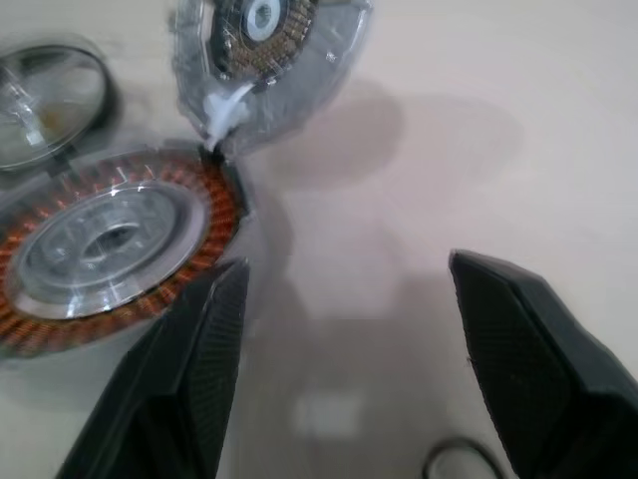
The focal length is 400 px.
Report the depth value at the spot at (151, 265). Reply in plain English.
About 0.117 m.
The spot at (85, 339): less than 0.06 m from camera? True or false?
false
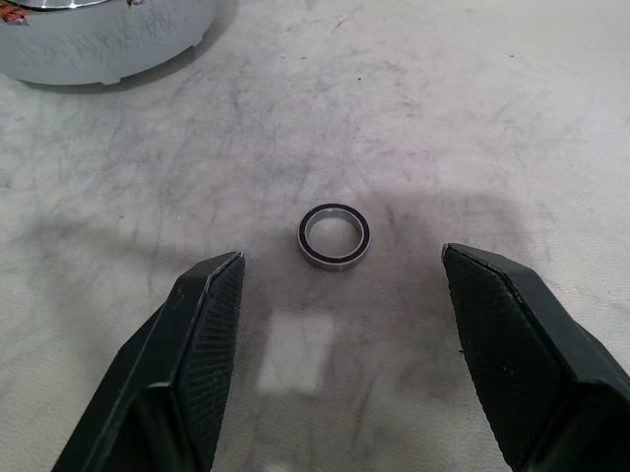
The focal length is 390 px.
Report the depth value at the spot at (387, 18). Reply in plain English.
About 0.171 m.
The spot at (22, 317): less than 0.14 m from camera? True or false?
true
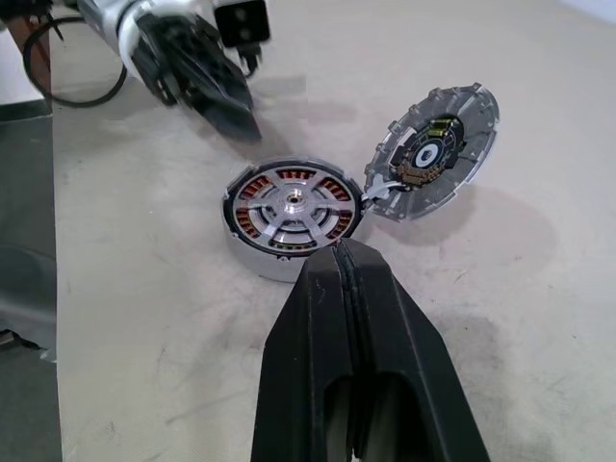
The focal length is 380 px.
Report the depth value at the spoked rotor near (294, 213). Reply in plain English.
About 0.256 m.
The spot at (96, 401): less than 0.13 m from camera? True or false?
false
